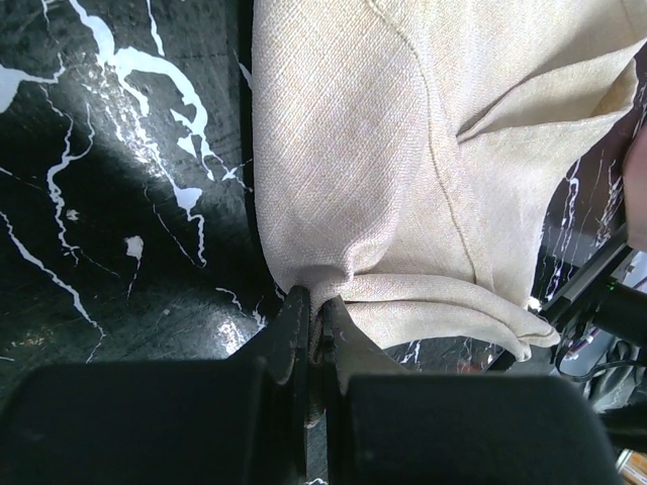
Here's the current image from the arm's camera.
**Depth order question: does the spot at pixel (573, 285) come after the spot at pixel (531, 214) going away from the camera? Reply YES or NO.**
YES

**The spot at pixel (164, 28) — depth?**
It's roughly 98 mm from the lens.

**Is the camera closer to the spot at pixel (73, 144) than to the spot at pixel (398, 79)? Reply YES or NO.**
YES

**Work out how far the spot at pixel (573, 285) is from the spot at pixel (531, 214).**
Somewhere around 249 mm.

